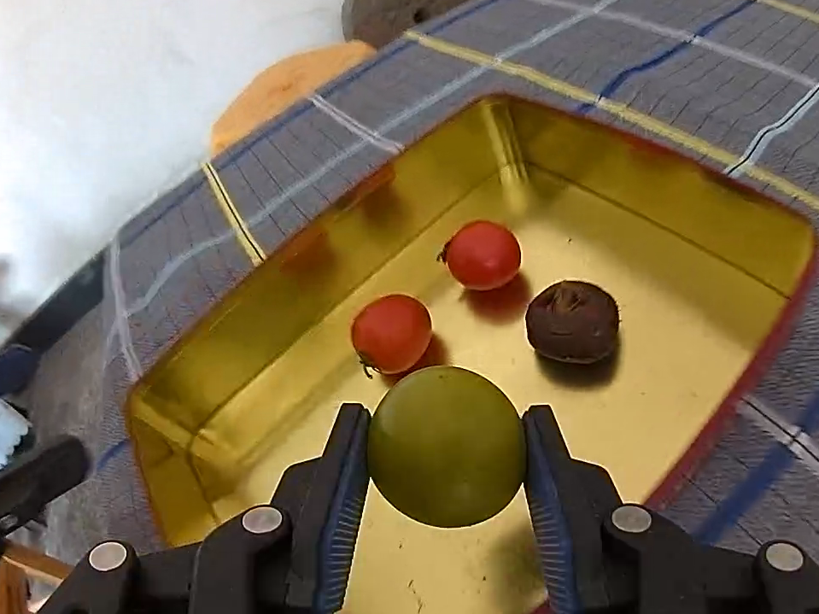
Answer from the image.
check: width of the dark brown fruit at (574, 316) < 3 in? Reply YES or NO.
YES
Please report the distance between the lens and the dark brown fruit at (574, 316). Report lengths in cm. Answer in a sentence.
The range from the camera to the dark brown fruit at (574, 316) is 18.8 cm.
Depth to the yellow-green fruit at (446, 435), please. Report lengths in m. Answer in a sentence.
From the viewpoint of this photo, the yellow-green fruit at (446, 435) is 0.101 m away.
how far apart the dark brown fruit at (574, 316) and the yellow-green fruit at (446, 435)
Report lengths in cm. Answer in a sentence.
Between the dark brown fruit at (574, 316) and the yellow-green fruit at (446, 435), the distance is 10.1 cm.
